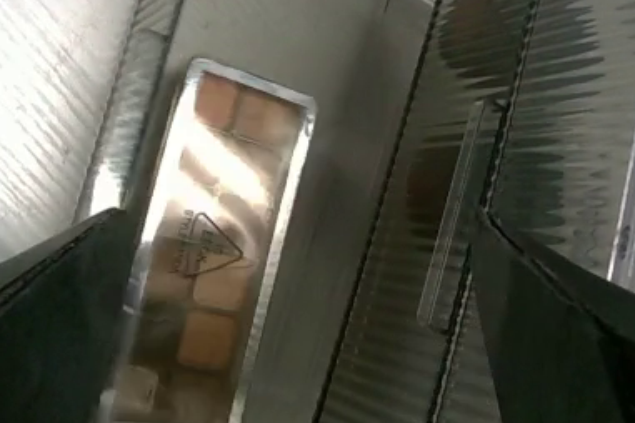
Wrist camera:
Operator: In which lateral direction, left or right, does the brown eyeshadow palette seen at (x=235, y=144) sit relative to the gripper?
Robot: left
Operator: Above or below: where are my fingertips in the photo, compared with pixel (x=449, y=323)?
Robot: above
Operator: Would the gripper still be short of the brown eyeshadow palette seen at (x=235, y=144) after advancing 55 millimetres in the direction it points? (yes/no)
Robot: yes
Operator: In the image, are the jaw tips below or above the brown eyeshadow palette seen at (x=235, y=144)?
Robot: below
